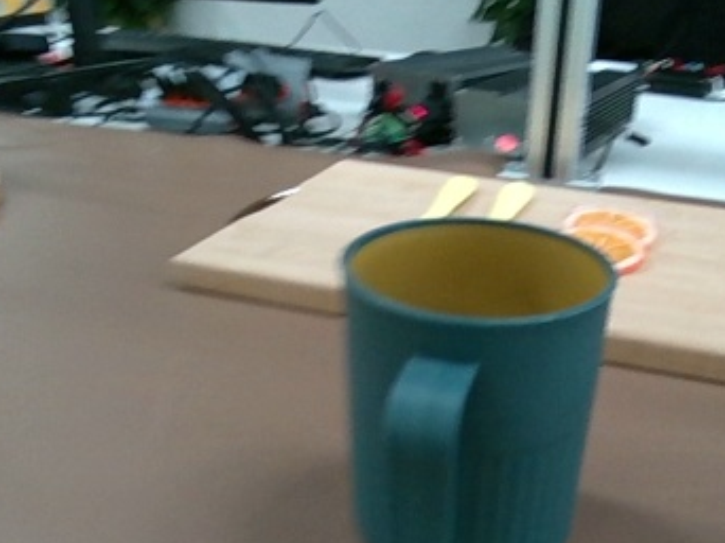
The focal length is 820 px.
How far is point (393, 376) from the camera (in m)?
0.219
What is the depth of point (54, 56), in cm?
99.8
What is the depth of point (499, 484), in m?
0.230
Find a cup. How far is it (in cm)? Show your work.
Position in the image: (478, 510)
Endpoints: (350, 421), (590, 411)
Span in pixels = √((590 - 350)² + (421 - 411)²) = 240 px
Actual span ≈ 7.0 cm
Depth = focal length · actual span / span in pixels = 820 · 7.0 / 240 = 23.9 cm
